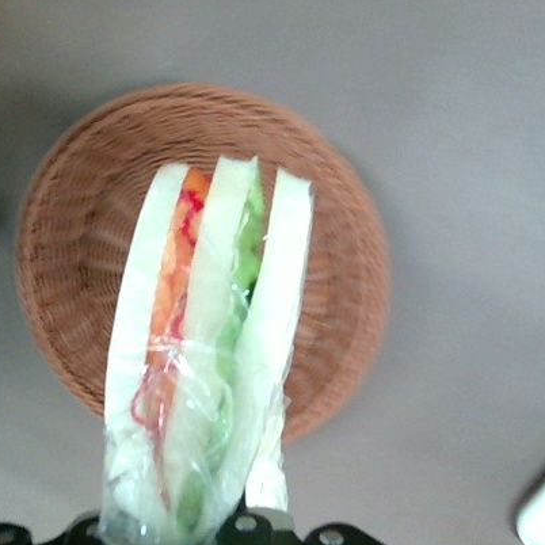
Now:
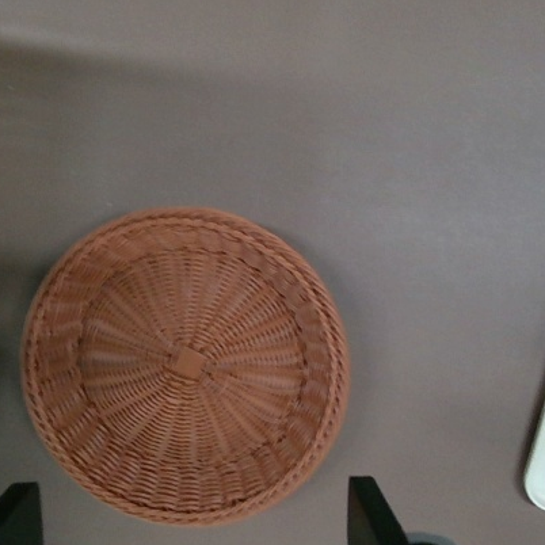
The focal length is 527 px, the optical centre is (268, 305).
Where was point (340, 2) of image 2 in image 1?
out of view
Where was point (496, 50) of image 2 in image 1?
out of view
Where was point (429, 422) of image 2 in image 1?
[442, 421]
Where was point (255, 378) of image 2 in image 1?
hidden
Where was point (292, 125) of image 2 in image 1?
[409, 31]
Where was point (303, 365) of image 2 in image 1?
[324, 318]
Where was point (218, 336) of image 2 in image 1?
hidden
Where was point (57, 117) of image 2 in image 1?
out of view
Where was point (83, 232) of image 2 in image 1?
[125, 90]
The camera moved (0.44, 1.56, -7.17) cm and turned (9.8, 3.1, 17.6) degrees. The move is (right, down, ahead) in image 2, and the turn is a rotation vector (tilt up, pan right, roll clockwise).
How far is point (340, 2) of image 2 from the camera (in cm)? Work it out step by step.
Match in image 1: out of view, so can't triangulate
Estimated depth ≈ 47.0 cm
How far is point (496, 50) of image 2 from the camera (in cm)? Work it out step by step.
Match in image 1: out of view, so can't triangulate
Estimated depth ≈ 47.3 cm
